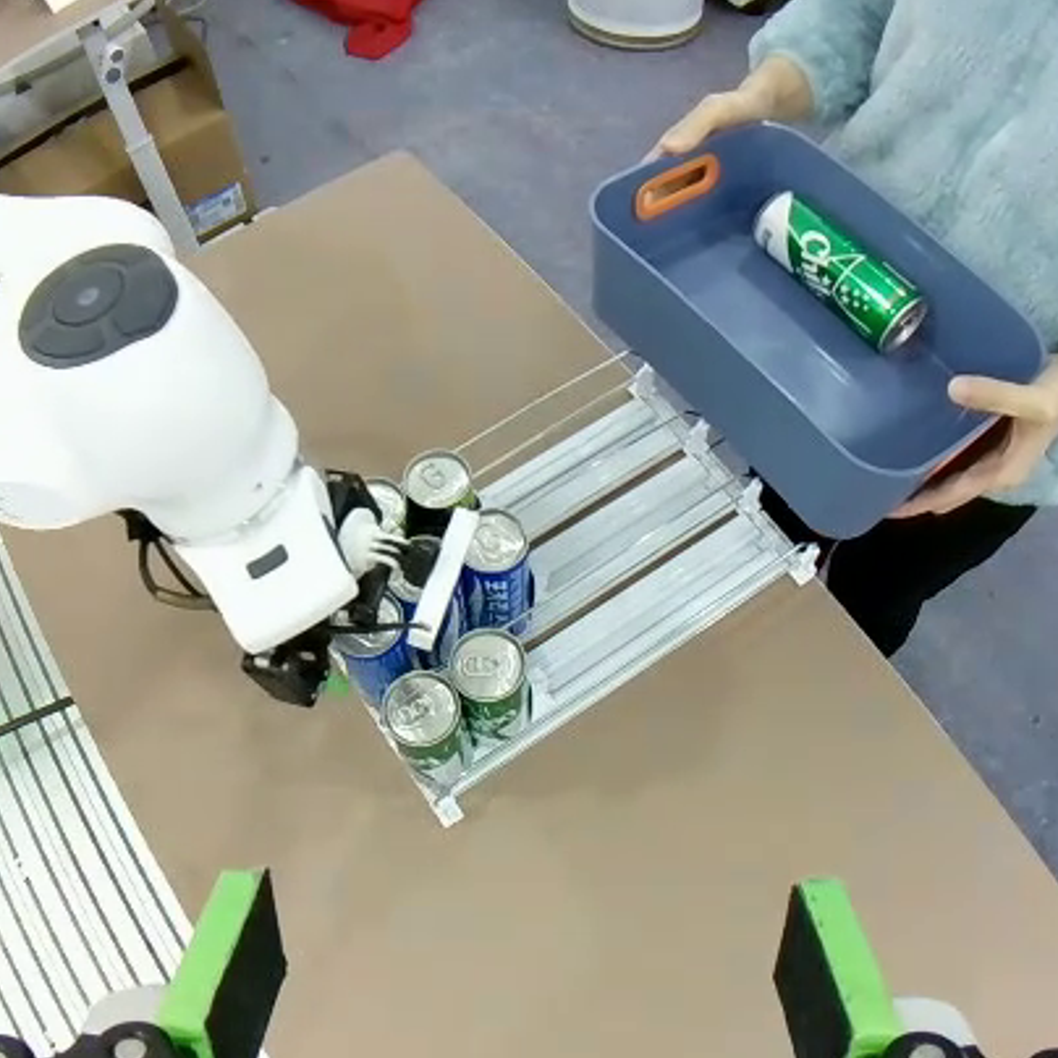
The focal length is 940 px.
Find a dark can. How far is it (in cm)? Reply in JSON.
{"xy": [491, 663], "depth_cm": 62.1}
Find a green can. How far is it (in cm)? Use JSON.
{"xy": [878, 305], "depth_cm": 61.8}
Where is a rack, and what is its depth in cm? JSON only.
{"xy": [653, 540], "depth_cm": 80.0}
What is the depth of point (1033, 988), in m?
0.656
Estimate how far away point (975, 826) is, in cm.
70.6
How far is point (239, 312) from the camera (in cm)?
91.7
